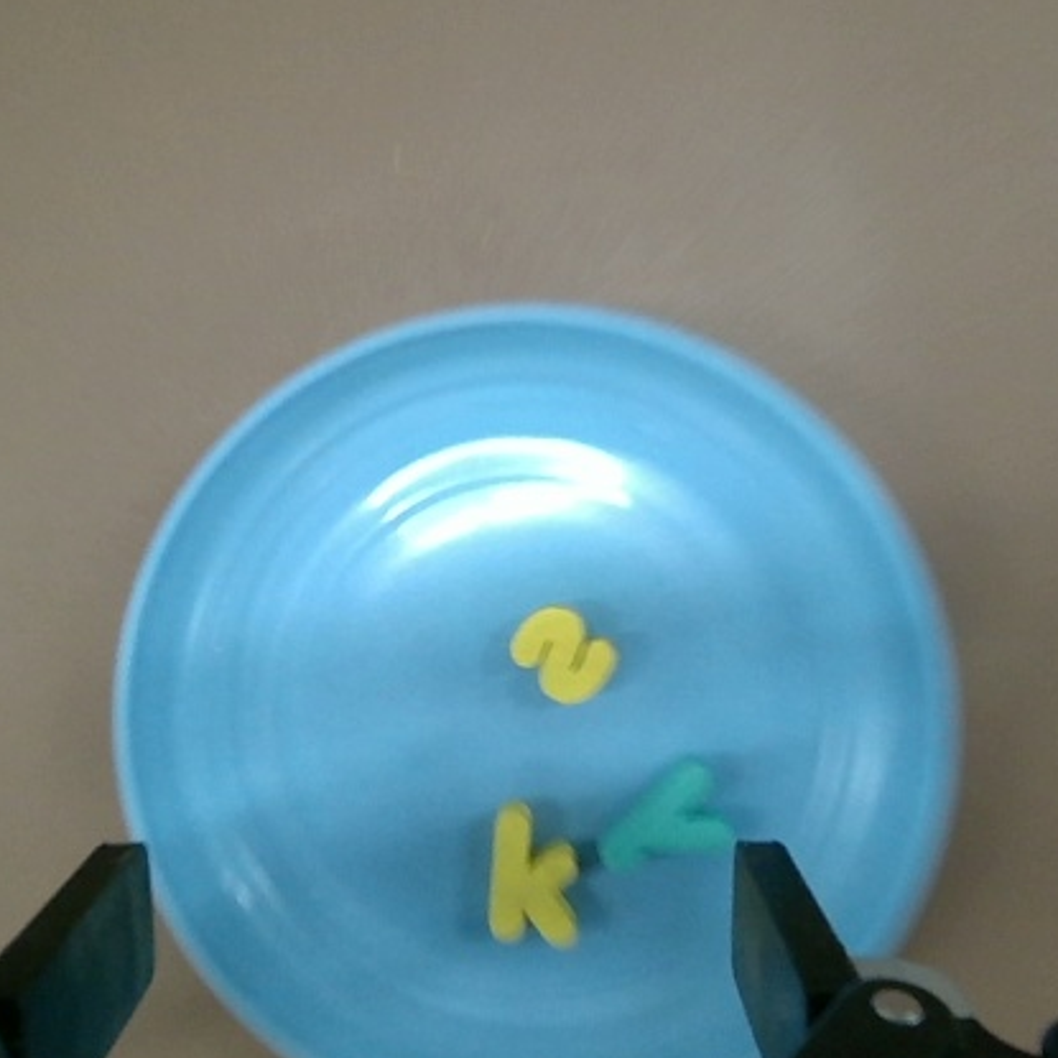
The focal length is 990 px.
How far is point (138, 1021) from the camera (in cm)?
26.6
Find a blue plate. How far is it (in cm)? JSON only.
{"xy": [322, 605], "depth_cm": 25.6}
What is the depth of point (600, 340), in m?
0.24
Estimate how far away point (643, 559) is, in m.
0.25
